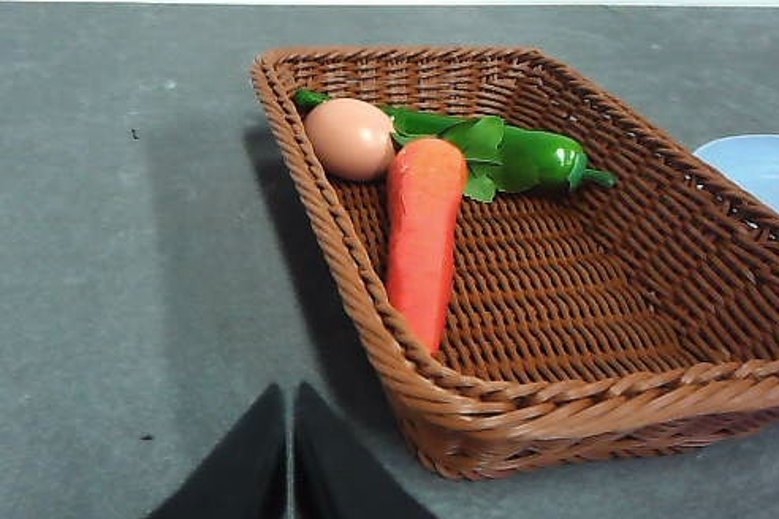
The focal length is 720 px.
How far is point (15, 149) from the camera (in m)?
0.44
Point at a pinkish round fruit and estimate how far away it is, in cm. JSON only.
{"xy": [350, 138], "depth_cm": 39.2}
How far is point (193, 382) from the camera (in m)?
0.29
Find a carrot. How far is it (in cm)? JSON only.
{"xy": [421, 247], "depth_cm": 30.6}
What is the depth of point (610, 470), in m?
0.27
